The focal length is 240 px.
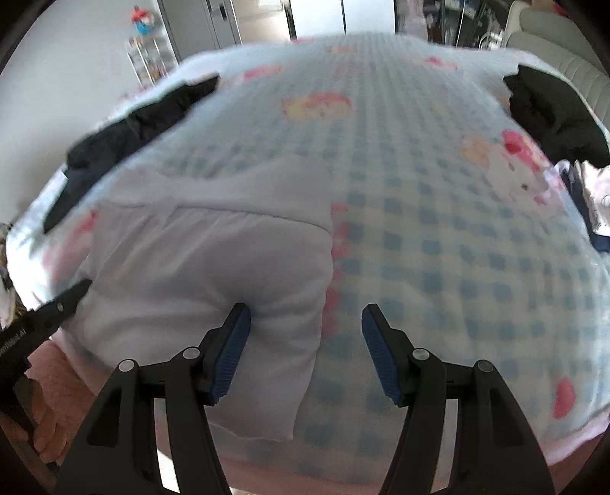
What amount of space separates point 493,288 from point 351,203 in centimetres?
12.9

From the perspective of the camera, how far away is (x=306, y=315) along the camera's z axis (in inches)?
4.73

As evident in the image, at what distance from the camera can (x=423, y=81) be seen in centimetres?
36.9

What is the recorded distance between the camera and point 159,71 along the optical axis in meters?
1.632

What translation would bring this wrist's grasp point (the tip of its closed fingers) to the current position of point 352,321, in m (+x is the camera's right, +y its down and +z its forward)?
(0.028, 0.007, 0.002)

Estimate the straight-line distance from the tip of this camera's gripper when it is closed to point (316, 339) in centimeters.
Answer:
1.7

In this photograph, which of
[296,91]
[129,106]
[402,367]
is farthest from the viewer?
[129,106]

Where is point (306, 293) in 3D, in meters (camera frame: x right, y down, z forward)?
(0.002, 0.024, 0.120)

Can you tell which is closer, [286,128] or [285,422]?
[285,422]

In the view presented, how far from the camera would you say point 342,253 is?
0.157 meters

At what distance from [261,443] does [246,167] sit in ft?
0.786

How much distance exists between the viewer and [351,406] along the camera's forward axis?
0.104 metres

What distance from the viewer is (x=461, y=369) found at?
0.207 feet

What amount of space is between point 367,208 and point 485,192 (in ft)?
0.424

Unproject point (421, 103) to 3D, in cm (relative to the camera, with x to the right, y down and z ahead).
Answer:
(19.4, -23.7, 29.4)

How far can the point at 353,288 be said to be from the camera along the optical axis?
0.467 feet

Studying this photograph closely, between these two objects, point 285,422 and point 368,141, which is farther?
point 368,141

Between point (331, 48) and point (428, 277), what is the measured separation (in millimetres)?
946

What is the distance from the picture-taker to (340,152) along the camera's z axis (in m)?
0.224

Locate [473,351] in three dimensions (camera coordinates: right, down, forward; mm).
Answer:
(104, 63, 105)

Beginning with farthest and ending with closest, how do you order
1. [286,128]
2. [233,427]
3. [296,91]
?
[296,91] > [286,128] > [233,427]

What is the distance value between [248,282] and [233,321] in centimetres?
2.5

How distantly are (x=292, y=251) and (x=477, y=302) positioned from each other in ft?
0.413

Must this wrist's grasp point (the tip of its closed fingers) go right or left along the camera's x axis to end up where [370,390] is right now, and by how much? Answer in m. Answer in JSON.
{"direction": "right", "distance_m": 0.036}

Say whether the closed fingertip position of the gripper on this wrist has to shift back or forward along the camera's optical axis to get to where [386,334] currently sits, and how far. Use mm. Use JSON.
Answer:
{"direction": "back", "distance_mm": 43}

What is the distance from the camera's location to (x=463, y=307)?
0.122m
